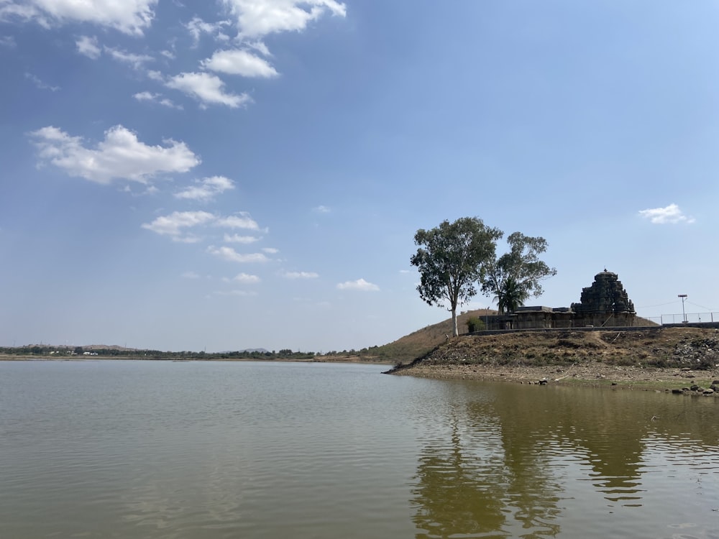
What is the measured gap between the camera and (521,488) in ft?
44.0

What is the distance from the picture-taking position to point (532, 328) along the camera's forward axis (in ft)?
238

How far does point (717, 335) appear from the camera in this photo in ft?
169

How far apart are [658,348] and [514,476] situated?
46759 mm

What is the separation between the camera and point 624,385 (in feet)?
136

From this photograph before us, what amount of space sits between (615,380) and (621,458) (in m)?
31.0

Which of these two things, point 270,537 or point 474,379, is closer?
point 270,537

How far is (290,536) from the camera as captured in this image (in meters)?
9.96

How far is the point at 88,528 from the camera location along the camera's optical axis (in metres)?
10.4

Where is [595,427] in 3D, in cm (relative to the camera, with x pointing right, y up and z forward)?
(1094, -731, 2269)

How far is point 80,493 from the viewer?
42.5 ft

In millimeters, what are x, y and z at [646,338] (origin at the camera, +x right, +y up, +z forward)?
(33199, -8019, 56625)

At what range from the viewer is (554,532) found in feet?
33.5

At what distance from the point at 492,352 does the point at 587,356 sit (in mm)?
13717

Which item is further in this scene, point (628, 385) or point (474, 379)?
point (474, 379)

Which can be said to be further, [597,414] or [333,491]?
[597,414]

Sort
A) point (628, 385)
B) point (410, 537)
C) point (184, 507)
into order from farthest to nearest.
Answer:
point (628, 385)
point (184, 507)
point (410, 537)

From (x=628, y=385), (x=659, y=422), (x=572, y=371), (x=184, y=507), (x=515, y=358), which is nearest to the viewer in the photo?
(x=184, y=507)

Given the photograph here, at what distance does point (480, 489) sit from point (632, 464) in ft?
20.6

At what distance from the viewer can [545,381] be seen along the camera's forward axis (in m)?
46.7

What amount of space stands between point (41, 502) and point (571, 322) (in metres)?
74.8

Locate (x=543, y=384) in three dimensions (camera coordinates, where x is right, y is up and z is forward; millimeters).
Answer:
(17339, -10850, 46062)

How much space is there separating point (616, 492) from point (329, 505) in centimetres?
764
